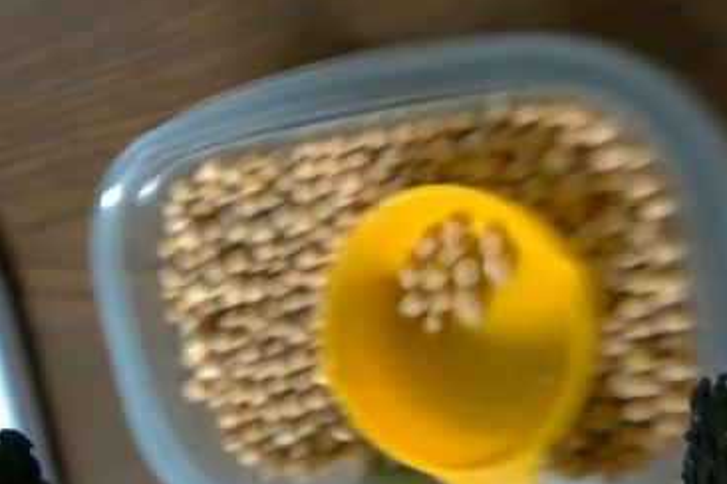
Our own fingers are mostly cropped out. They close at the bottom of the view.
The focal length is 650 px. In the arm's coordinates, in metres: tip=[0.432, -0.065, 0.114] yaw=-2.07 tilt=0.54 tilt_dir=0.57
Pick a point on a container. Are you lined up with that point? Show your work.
Container: pixel (362, 90)
Where the gripper would land: (484, 335)
Offset right in the image ≈ -0.025 m
Offset up in the image ≈ 0.058 m
Image right, in the arm's axes = (cos(yaw), sin(yaw)) = (cos(-2.07), sin(-2.07)) = (-0.479, -0.878)
Image up, in the arm's axes = (-sin(yaw), cos(yaw)) = (0.878, -0.479)
Move = offset right × image right + offset up × image up = -0.025 × (-0.479, -0.878) + 0.058 × (0.878, -0.479) = (0.063, -0.006) m
Goal = tip + move = (0.432, -0.065) + (0.063, -0.006) = (0.495, -0.071) m
Length of the move = √(0.063² + (-0.006)²) = 0.063 m
Lined up (within 0.02 m)? 0.063 ≥ 0.02, so no
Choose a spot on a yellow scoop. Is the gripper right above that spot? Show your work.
Yellow scoop: pixel (463, 397)
Where the gripper would land: (484, 335)
Offset right in the image ≈ -0.002 m
Offset up in the image ≈ -0.015 m
Image right, in the arm's axes = (cos(yaw), sin(yaw)) = (cos(-2.07), sin(-2.07)) = (-0.479, -0.878)
Image up, in the arm's axes = (-sin(yaw), cos(yaw)) = (0.878, -0.479)
Move = offset right × image right + offset up × image up = -0.002 × (-0.479, -0.878) + (-0.015) × (0.878, -0.479) = (-0.012, 0.009) m
Goal = tip + move = (0.432, -0.065) + (-0.012, 0.009) = (0.420, -0.056) m
Length of the move = √((-0.012)² + 0.009²) = 0.015 m
Lined up (within 0.02 m)? 0.015 < 0.02, so yes
